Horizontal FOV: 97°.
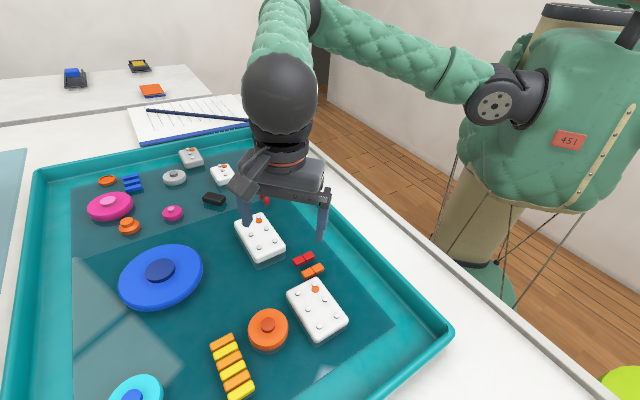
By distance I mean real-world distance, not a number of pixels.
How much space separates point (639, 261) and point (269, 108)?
222.0 centimetres

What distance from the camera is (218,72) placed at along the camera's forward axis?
2507mm

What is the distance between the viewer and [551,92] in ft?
2.246

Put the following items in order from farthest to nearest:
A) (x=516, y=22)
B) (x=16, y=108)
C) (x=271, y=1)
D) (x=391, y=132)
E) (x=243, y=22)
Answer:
(x=391, y=132) > (x=243, y=22) > (x=516, y=22) > (x=16, y=108) > (x=271, y=1)

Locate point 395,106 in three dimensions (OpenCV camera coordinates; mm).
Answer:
(695, -861, 2635)

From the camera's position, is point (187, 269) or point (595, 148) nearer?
point (187, 269)

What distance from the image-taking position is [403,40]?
0.685m

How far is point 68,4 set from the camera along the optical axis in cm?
179.7

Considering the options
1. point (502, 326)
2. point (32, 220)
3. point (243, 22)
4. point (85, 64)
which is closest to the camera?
point (502, 326)

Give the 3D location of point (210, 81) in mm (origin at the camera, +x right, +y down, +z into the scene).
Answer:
(-961, -1040, 2513)

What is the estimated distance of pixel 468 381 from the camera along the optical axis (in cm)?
51.1

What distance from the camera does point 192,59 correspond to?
7.683ft

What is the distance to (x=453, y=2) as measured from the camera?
1938 mm

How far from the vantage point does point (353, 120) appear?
311.1 centimetres

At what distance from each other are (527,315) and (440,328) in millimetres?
1262

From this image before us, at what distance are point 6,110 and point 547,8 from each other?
192.6 centimetres

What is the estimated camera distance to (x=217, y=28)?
2314mm

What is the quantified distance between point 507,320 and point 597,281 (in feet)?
5.252

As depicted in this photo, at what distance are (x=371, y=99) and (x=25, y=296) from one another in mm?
2827

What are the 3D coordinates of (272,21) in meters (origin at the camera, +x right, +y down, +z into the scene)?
(-0.066, -0.249, 0.399)

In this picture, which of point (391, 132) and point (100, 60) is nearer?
point (100, 60)

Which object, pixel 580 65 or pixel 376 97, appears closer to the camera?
pixel 580 65

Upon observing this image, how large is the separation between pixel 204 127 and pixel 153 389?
0.936 metres
